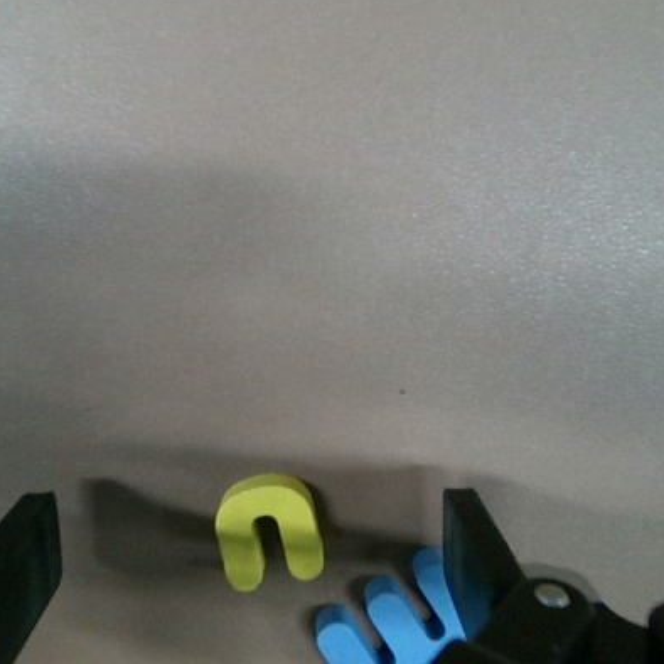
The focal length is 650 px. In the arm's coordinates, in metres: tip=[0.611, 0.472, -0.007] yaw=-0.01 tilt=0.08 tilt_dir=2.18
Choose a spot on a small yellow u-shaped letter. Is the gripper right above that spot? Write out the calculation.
Small yellow u-shaped letter: at (267, 499)
Spot straight below the gripper: (252, 499)
Gap right in the image ≈ 0.005 m
Gap up in the image ≈ 0.005 m
Image right, in the arm's axes = (cos(yaw), sin(yaw)) = (cos(-0.01), sin(-0.01)) = (1.000, -0.010)
Image up, in the arm's axes = (-sin(yaw), cos(yaw)) = (0.010, 1.000)
Move = gap right · image right + gap up · image up = 0.005 · (1.000, -0.010) + 0.005 · (0.010, 1.000) = (0.005, 0.005) m
New position = tip + move = (0.611, 0.472) + (0.005, 0.005) = (0.616, 0.477) m
Distance to move = √(0.005² + 0.005²) = 0.007 m
Lined up (within 0.02 m)? 0.007 < 0.02, so yes
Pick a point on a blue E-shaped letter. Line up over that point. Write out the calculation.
Blue E-shaped letter: at (393, 622)
Spot straight below the gripper: (252, 499)
Gap right in the image ≈ 0.034 m
Gap up in the image ≈ -0.025 m
Image right, in the arm's axes = (cos(yaw), sin(yaw)) = (cos(-0.01), sin(-0.01)) = (1.000, -0.010)
Image up, in the arm's axes = (-sin(yaw), cos(yaw)) = (0.010, 1.000)
Move = gap right · image right + gap up · image up = 0.034 · (1.000, -0.010) + (-0.025) · (0.010, 1.000) = (0.034, -0.025) m
New position = tip + move = (0.611, 0.472) + (0.034, -0.025) = (0.645, 0.447) m
Distance to move = √(0.034² + (-0.025)²) = 0.042 m
Lined up to begin with (within 0.02 m)? 0.042 ≥ 0.02, so no
